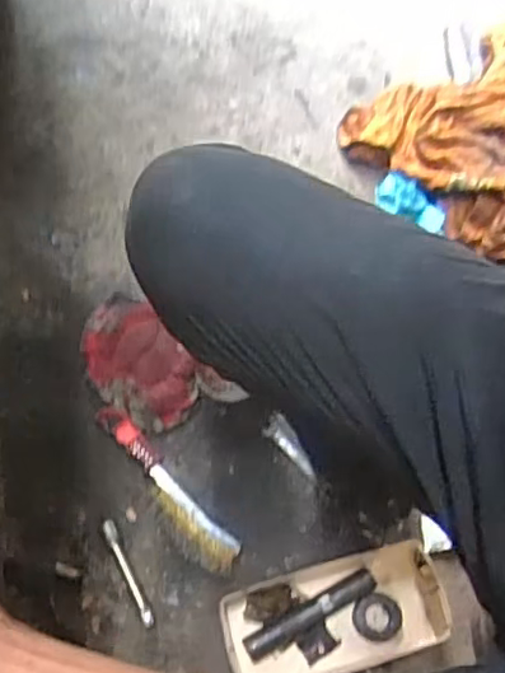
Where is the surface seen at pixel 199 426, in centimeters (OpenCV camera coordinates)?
(-6.3, 10.7, 85.6)

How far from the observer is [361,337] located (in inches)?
17.99

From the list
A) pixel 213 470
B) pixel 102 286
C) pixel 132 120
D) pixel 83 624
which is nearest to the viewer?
pixel 83 624

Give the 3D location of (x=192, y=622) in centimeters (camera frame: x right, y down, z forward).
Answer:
(-6.5, 31.4, 77.0)

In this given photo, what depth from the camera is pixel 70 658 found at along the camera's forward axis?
1.163 feet

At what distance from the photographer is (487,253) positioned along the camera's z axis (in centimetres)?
93.4

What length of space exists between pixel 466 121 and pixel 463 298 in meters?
0.577

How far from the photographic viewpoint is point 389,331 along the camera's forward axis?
454 mm

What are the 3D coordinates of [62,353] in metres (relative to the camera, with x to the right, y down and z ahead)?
(-0.240, 0.023, 0.925)

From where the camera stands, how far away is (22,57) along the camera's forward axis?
1.048 meters

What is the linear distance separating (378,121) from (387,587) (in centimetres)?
58.9

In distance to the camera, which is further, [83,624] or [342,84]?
[342,84]

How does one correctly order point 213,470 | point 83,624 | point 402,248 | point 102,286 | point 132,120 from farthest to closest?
point 132,120, point 102,286, point 213,470, point 83,624, point 402,248

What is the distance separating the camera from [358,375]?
18.33 inches

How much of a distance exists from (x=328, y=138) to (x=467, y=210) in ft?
0.693

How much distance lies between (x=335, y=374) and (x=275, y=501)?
396 millimetres

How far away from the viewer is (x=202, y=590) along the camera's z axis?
2.584 feet

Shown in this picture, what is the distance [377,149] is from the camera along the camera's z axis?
0.997 metres

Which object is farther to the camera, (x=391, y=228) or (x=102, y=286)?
(x=102, y=286)

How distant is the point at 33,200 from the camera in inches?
39.83

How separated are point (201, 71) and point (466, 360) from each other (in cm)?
76.8

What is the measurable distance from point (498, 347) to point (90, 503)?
20.49 inches

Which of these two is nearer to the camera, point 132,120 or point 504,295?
point 504,295
